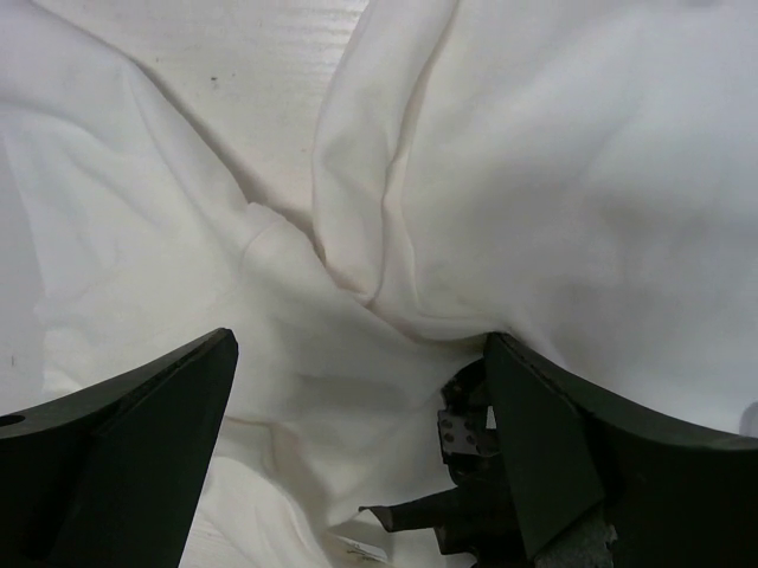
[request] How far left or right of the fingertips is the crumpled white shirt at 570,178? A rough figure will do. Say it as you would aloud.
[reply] Right: sixty-eight millimetres.
